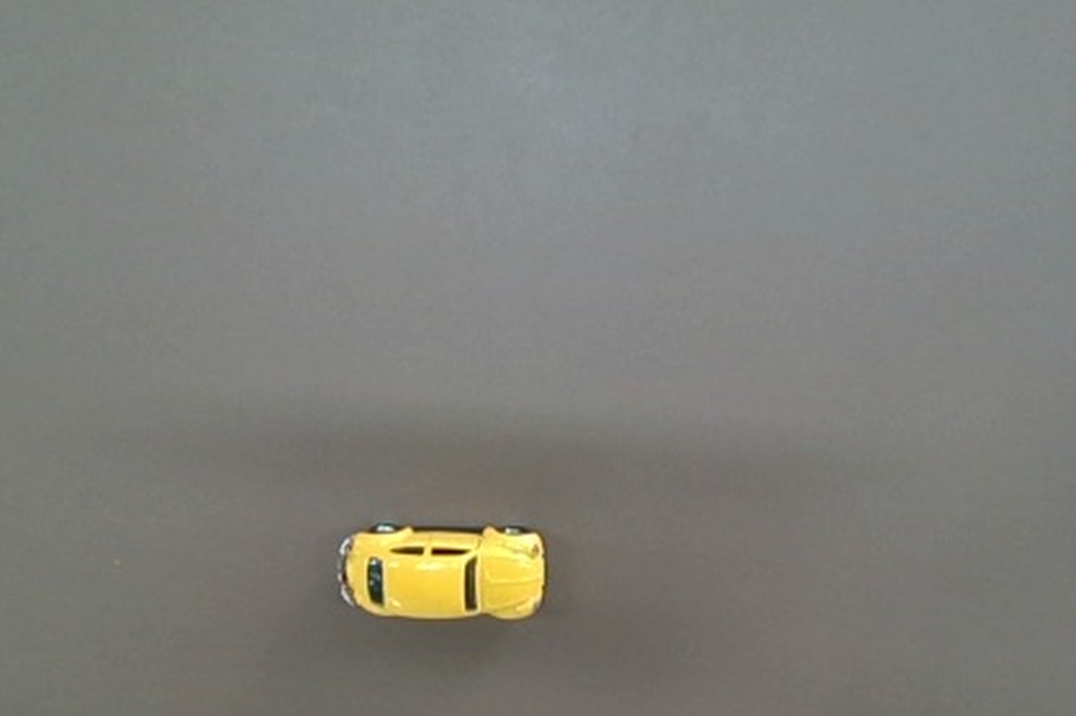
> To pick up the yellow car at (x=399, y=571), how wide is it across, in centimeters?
About 4.6 cm across.
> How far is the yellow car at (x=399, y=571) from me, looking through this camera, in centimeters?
51.5 cm or so.
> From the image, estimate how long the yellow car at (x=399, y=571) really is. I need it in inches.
Approximately 4.3 in.
